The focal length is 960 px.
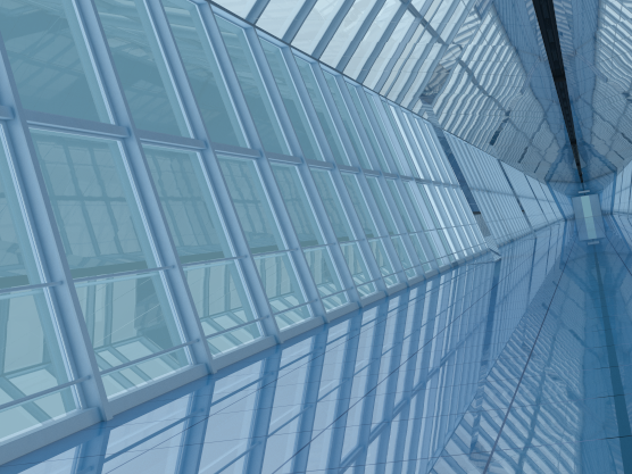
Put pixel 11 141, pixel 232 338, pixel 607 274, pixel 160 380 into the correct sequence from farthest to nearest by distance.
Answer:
pixel 232 338
pixel 607 274
pixel 160 380
pixel 11 141

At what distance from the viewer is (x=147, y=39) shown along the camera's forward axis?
35716mm

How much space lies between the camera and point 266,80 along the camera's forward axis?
15.6 metres

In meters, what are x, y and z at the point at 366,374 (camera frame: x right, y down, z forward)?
(0.39, 0.95, 7.82)

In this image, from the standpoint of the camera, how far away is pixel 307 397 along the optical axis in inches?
282

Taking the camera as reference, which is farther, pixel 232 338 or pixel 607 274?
pixel 232 338

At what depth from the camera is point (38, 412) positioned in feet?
124

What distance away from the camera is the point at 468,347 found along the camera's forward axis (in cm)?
850

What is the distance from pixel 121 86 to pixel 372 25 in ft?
19.8

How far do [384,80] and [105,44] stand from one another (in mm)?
12979

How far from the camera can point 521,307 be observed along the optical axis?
11352mm

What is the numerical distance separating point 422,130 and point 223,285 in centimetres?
775

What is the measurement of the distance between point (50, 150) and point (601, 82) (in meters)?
22.4

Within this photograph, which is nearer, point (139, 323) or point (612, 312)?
point (612, 312)

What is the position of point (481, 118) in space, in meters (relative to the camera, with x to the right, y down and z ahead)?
(5.24, -3.56, 31.06)

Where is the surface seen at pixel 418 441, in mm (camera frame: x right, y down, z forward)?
(503, 920, 5128)

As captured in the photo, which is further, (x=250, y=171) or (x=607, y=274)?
(x=250, y=171)

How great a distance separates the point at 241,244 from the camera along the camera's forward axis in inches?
455

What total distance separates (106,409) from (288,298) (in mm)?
20569

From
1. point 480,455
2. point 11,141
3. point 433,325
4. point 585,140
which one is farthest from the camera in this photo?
point 585,140

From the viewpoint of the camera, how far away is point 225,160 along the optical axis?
3059cm

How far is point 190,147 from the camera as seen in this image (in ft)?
36.9

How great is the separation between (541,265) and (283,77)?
15.3 m
